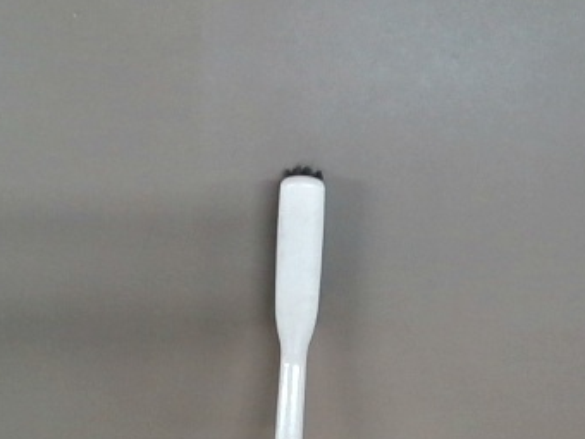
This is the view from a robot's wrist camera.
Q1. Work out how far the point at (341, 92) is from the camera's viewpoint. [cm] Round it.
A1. 60 cm, roughly.

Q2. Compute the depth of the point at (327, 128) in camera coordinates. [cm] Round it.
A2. Approximately 60 cm.

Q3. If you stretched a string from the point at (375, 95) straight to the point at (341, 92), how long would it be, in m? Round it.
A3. It's about 0.03 m.

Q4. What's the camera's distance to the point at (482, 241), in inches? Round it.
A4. The point at (482, 241) sits about 24 in away.

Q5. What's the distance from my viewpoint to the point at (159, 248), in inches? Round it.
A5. I'd estimate 25 in.

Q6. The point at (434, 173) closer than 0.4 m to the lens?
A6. No.

